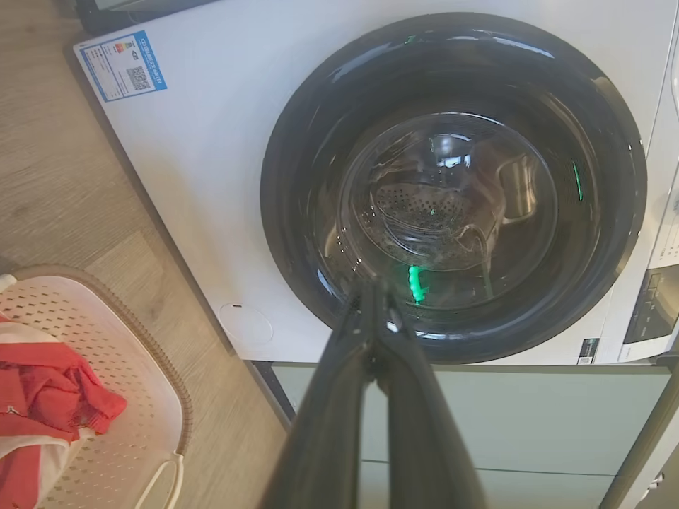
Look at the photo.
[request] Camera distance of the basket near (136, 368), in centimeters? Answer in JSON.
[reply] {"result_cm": 44.1}
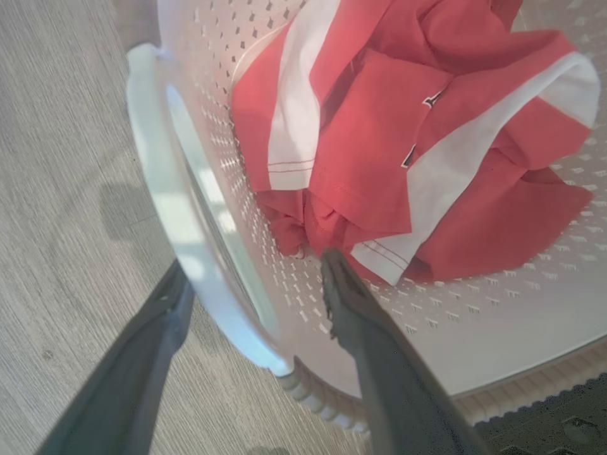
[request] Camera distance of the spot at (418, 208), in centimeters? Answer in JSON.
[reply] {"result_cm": 19.5}
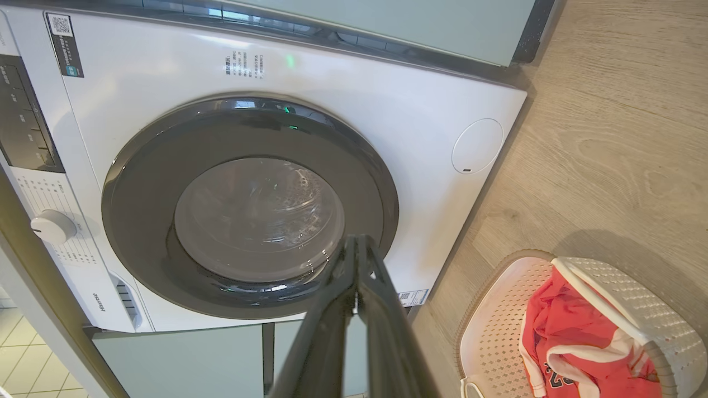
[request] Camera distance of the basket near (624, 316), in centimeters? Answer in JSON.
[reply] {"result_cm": 26.2}
